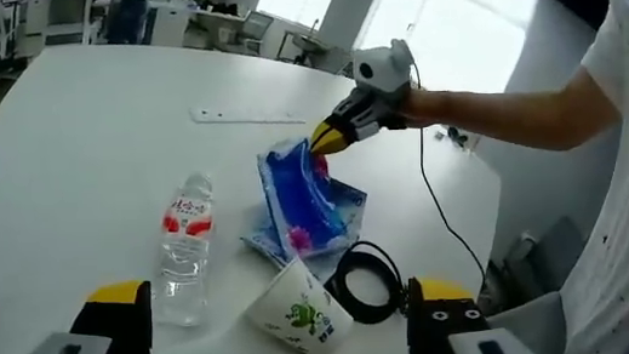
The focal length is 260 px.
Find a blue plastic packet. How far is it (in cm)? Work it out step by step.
Pixel: (309, 224)
Opposite edges: (280, 143), (319, 253)
Span in the image = √((319 - 280)² + (253 - 143)²) = 117 px
Real span ≈ 14.0 cm
Distance from the camera = focal length · real span / span in the image = 260 · 14.0 / 117 = 31.1 cm
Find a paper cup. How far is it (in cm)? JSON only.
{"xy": [295, 309], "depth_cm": 18.0}
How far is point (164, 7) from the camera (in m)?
2.253
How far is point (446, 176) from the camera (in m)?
0.751
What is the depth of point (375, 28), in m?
2.483
